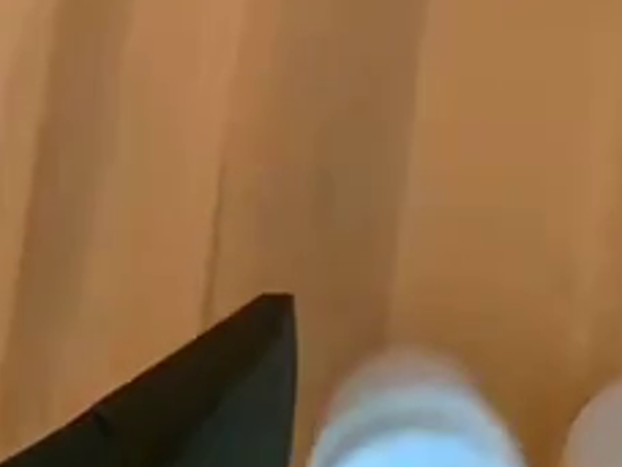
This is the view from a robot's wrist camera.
whats closer to the camera the point at <39, 454> or the point at <323, 107> Answer: the point at <39, 454>
Find the depth of the point at <205, 462>. Answer: roughly 77 mm
Find the depth of the point at <45, 66>. Answer: roughly 216 mm
Quick sanity check: the point at <173, 80> more than 400 mm out from the camera? Answer: no
i need the depth for the point at <145, 80> Answer: roughly 214 mm
